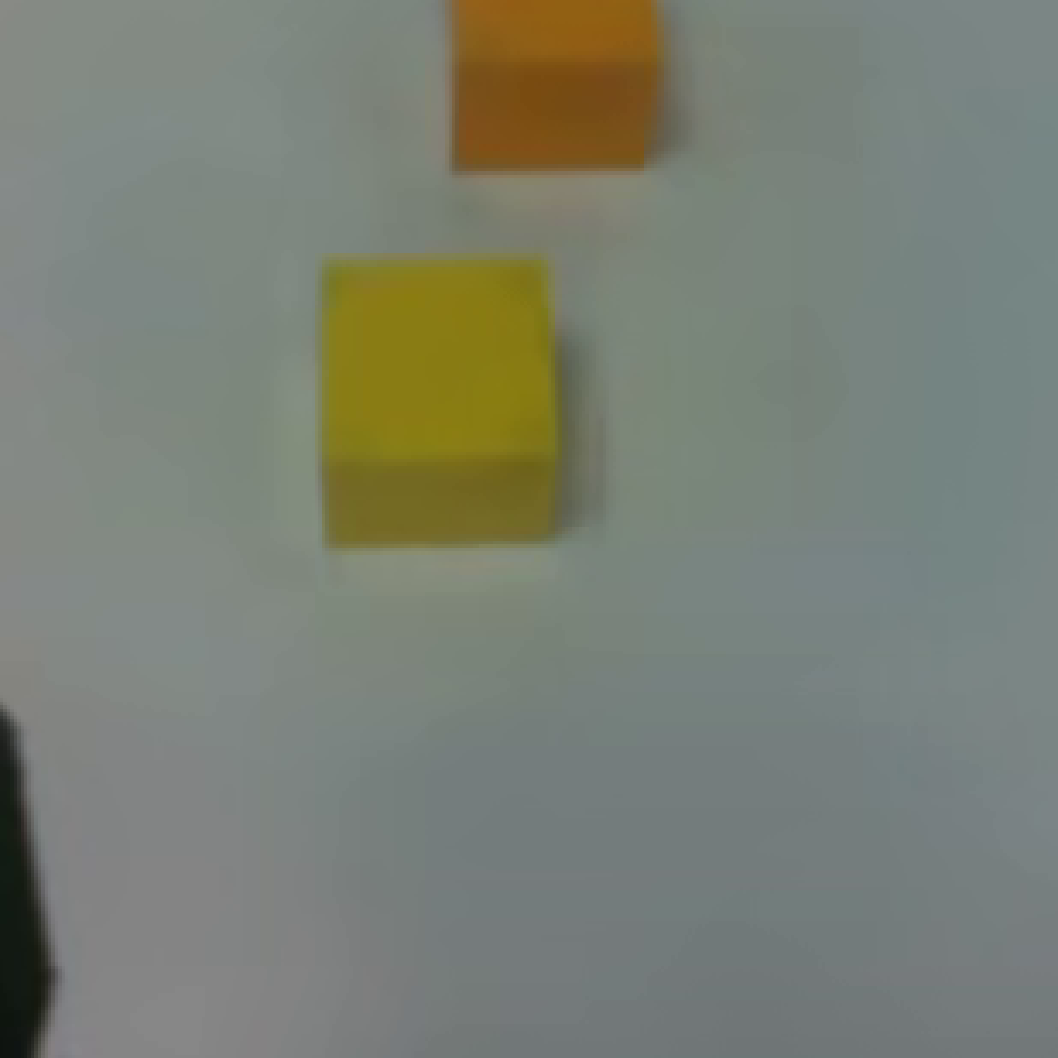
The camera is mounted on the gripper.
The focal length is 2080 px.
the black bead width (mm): No black bead visible.
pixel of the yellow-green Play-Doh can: Yellow-green Play-Doh can not found.
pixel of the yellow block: 443,402
